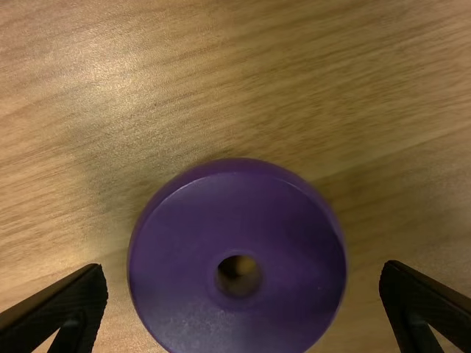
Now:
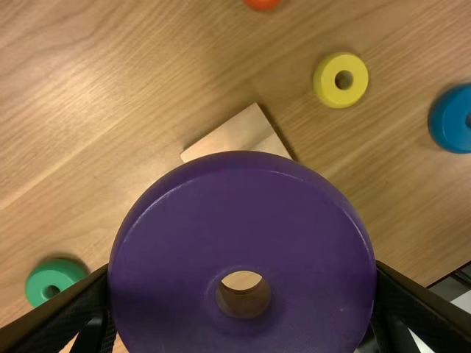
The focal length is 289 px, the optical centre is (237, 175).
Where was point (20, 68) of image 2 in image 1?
out of view
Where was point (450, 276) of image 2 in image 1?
out of view
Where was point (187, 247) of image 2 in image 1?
moved
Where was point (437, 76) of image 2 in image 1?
out of view
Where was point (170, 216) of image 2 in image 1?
moved
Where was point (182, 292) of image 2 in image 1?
moved
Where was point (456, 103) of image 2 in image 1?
out of view
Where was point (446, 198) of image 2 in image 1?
out of view
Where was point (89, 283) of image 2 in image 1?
on the gripper
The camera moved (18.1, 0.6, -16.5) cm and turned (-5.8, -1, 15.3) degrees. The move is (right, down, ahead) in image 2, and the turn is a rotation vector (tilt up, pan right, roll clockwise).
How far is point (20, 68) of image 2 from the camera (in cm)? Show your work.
Match in image 1: out of view, so can't triangulate
Depth ≈ 25.3 cm
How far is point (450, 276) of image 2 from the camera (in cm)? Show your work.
Match in image 1: out of view, so can't triangulate
Depth ≈ 33.5 cm
